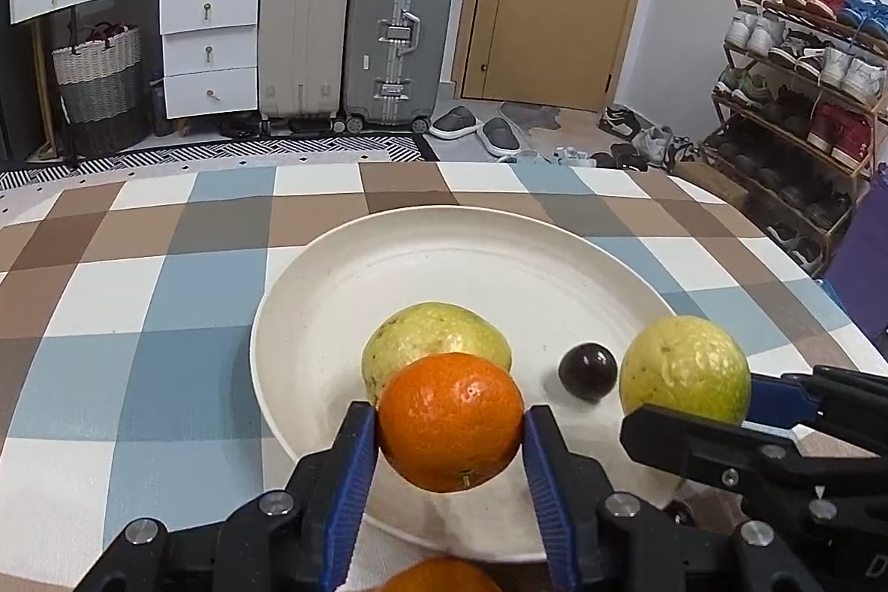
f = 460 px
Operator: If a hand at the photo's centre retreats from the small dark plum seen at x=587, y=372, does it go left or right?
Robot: left
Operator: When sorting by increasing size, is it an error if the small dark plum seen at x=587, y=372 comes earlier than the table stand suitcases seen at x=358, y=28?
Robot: no
